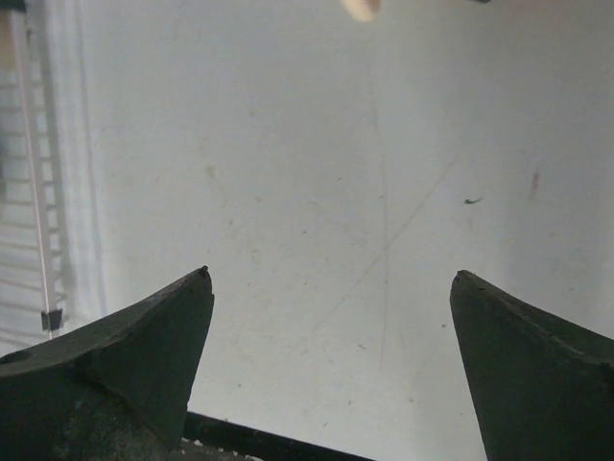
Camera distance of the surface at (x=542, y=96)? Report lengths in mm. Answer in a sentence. Its depth is about 280 mm.
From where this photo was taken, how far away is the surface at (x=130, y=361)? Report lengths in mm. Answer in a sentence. It's roughly 91 mm from the lens.
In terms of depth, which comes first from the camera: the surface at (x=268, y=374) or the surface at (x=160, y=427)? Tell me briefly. Looks like the surface at (x=160, y=427).
